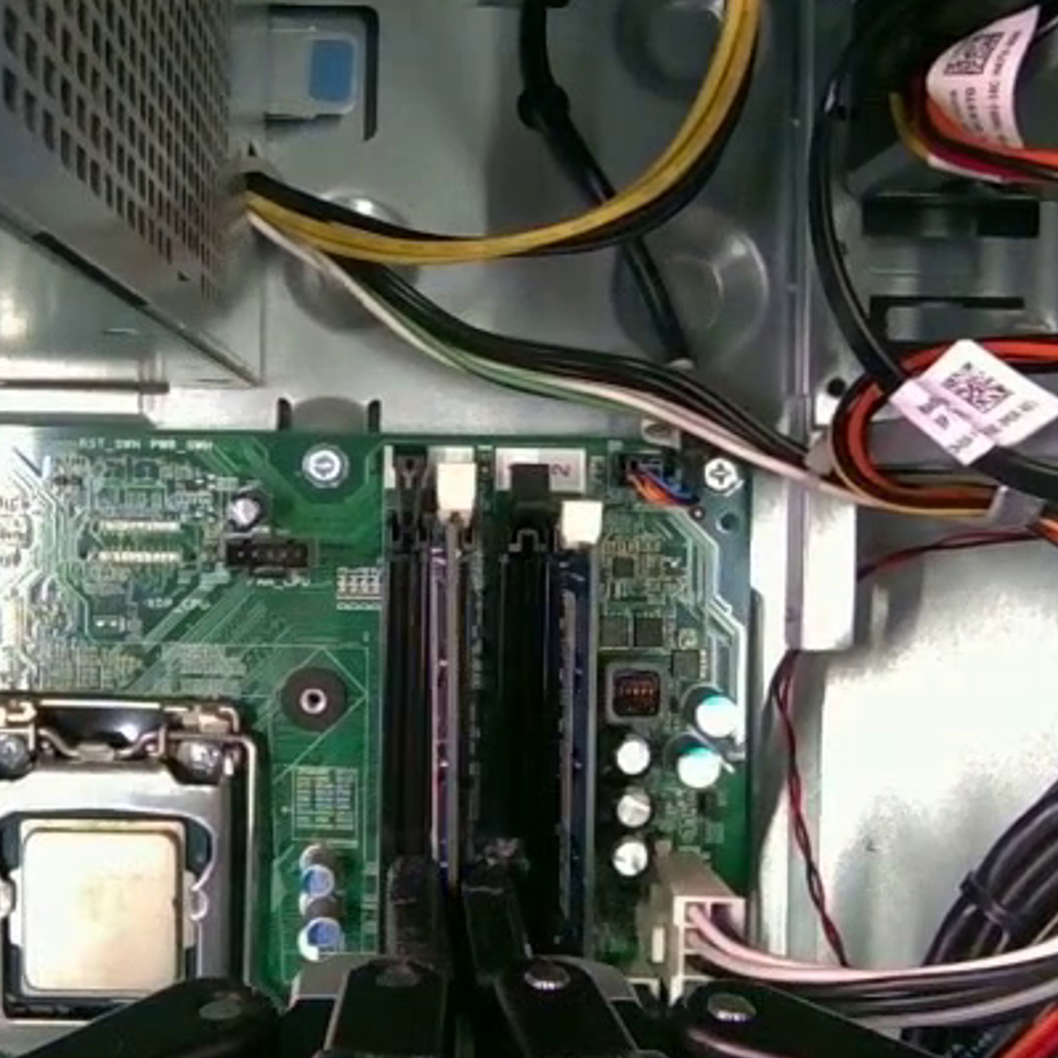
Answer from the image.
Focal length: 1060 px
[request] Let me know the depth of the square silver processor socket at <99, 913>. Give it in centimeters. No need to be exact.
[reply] 19
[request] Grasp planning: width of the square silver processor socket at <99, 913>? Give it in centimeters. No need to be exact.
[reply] 3
